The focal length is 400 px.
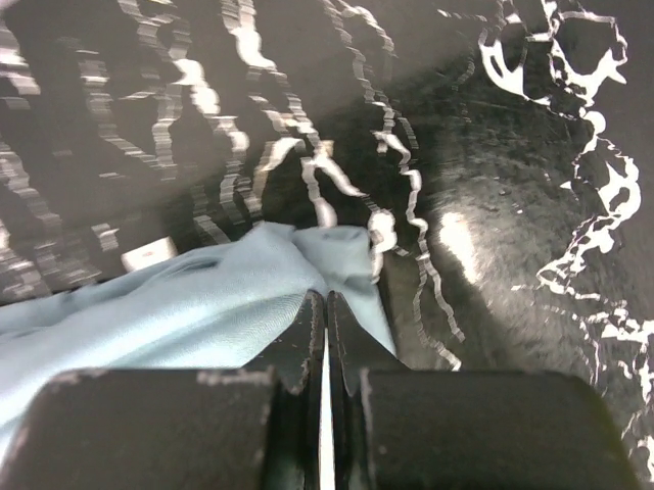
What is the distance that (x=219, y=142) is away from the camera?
20.5cm

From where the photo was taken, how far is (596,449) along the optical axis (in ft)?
0.098

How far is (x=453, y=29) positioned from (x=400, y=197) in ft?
0.251

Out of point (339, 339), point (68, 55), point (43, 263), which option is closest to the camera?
point (339, 339)

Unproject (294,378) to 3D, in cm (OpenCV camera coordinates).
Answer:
(-0.7, 2.3, 7.2)

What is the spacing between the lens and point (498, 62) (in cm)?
17.2

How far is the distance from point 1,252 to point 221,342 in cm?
18.6

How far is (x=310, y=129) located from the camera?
194 mm

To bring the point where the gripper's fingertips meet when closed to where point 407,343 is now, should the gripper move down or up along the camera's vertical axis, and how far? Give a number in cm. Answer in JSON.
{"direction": "down", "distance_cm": 3.1}

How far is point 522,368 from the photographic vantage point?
203 mm

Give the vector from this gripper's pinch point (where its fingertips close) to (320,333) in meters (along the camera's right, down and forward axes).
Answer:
(-0.001, 0.002, -0.047)

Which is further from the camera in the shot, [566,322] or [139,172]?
[139,172]

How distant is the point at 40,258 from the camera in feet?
0.804

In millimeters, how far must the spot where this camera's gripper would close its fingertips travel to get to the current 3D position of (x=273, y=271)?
26

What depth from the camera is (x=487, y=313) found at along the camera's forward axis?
20.0 cm

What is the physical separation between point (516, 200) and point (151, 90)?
7.44 inches

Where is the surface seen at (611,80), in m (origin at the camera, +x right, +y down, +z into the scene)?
(0.117, -0.071, 0.165)

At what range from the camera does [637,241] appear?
0.178 m

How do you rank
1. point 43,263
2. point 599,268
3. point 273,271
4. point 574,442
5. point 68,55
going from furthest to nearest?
point 43,263 > point 68,55 > point 599,268 > point 273,271 > point 574,442

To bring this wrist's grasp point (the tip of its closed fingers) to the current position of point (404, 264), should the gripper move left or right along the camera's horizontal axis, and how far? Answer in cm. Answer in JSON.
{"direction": "right", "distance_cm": 3.9}

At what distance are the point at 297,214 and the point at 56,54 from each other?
15.5 cm

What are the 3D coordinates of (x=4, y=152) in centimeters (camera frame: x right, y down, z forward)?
(-19.1, -5.7, 23.1)

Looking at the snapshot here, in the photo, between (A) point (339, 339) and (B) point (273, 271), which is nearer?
(A) point (339, 339)

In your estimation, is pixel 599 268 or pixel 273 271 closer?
pixel 273 271

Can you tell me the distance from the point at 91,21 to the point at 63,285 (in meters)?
0.152

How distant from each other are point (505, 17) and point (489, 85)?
0.027 metres

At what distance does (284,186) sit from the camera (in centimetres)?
20.4
